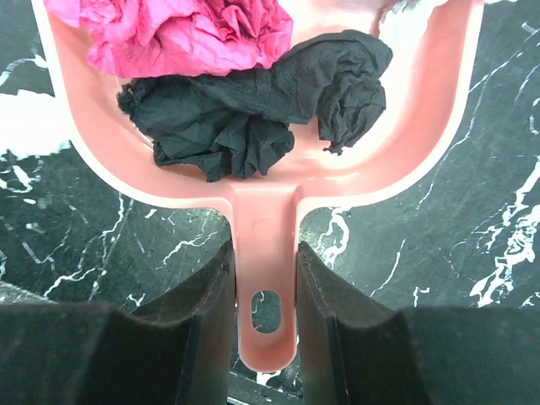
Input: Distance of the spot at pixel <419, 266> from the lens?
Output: 23.4 centimetres
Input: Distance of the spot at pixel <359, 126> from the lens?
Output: 12.1 centimetres
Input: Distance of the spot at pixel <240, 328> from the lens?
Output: 13.7 centimetres
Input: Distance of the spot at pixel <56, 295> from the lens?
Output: 22.8 centimetres
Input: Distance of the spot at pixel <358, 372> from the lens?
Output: 5.1 centimetres
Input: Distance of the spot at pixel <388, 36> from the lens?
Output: 12.9 centimetres
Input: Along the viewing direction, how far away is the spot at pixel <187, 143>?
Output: 12.8 centimetres
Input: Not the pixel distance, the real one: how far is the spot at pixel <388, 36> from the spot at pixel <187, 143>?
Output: 8.9 centimetres
